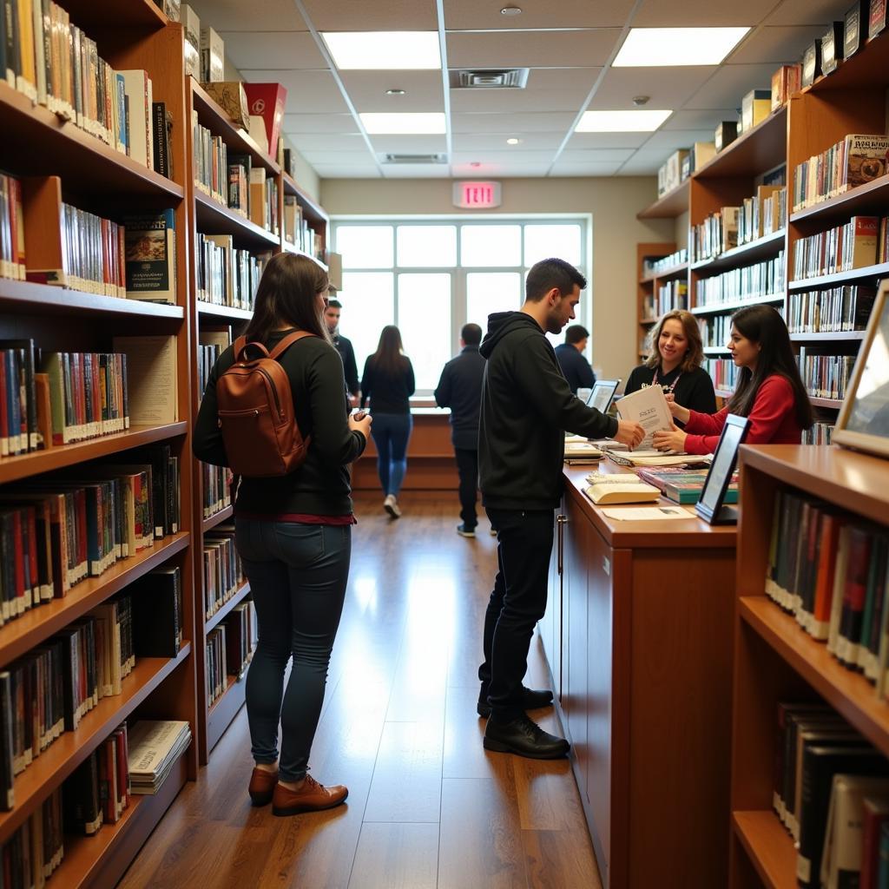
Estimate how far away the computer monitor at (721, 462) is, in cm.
192.3
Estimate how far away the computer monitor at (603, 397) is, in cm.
406.2
